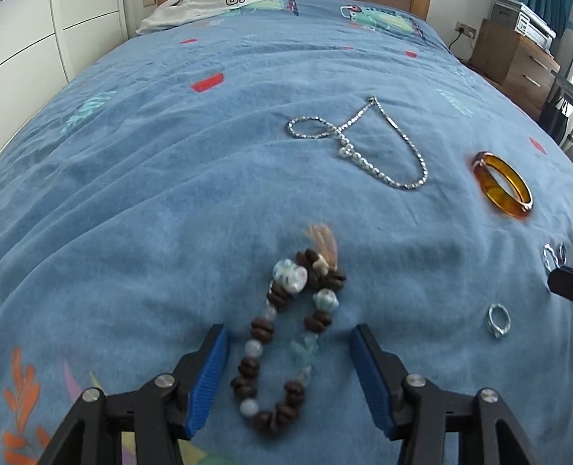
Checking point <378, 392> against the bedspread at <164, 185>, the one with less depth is point <378, 392>.
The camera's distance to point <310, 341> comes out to 106 millimeters.
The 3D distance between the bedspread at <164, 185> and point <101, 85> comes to 383 millimeters.
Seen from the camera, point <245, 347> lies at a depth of 103 millimeters.
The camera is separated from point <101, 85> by 326 millimeters.
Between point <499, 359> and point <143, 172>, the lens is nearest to point <499, 359>.
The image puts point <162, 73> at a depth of 302 millimeters.
